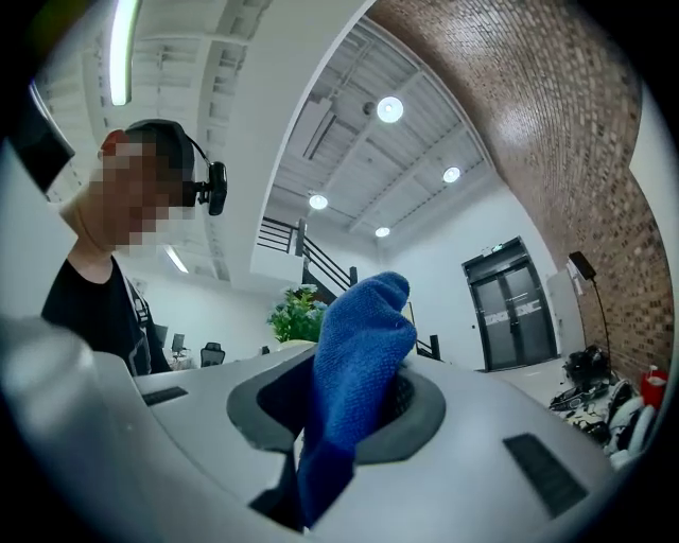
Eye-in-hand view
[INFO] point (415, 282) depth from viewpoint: 561 cm
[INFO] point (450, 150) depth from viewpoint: 363 cm
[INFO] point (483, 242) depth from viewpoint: 382 cm
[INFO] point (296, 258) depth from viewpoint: 354 cm
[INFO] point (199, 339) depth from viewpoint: 286 cm
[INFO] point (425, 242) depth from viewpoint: 555 cm
